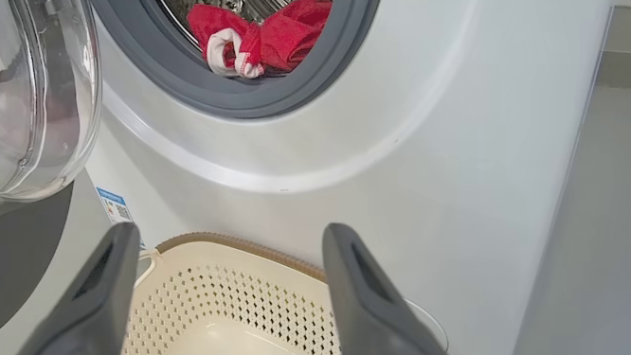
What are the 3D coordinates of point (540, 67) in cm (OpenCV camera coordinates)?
(13.2, -6.6, 31.6)

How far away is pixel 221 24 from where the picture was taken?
1.753 feet

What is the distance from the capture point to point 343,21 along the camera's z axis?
0.372m

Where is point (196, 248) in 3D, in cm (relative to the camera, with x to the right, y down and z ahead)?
(-15.6, 9.3, 58.8)

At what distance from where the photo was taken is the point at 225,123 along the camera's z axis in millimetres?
502

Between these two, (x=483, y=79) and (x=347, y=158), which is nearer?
(x=483, y=79)

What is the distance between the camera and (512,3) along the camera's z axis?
30.3 centimetres

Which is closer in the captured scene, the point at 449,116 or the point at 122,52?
the point at 449,116

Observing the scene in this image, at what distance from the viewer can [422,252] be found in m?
0.449

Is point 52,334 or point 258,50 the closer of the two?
point 52,334

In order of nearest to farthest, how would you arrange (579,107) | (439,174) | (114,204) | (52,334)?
1. (52,334)
2. (579,107)
3. (439,174)
4. (114,204)

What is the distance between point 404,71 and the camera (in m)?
0.376

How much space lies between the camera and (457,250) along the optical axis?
42.9cm

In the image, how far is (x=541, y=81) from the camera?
0.321m

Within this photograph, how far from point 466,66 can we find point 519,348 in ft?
1.360

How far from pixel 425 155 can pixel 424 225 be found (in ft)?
0.239

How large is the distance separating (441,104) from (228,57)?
0.266m

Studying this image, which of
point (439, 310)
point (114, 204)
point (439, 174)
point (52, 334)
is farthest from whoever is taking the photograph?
point (114, 204)

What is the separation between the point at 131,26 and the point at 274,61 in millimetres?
167

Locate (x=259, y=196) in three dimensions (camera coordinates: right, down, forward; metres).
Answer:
(-0.064, 0.021, 0.510)

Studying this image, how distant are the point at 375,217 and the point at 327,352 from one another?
0.217 m

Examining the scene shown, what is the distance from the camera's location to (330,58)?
39.5 centimetres
